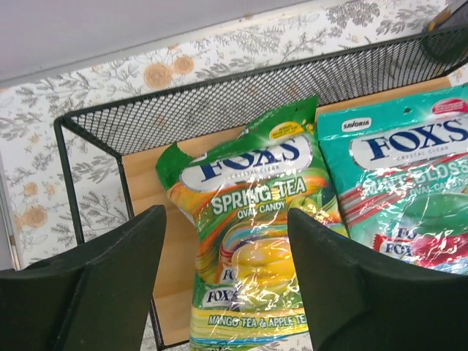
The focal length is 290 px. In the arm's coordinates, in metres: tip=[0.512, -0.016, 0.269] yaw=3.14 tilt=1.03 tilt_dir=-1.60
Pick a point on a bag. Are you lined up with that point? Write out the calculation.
Bag: pixel (238, 190)
Where the gripper would land, going straight down: (224, 214)
Offset right in the image ≈ 0.009 m
Offset up in the image ≈ 0.016 m
Image right, in the arm's axes = (cos(yaw), sin(yaw)) = (cos(3.14), sin(3.14)) = (-1.000, 0.002)
Image up, in the arm's axes = (-sin(yaw), cos(yaw)) = (-0.002, -1.000)
Move = offset right · image right + offset up · image up = 0.009 · (-1.000, 0.002) + 0.016 · (-0.002, -1.000) = (-0.009, -0.016) m
Goal = tip + move = (0.512, -0.016) + (-0.009, -0.016) = (0.503, -0.032) m
Distance to move = √((-0.009)² + (-0.016)²) = 0.018 m
Lined up (within 0.02 m)? 0.018 < 0.02, so yes
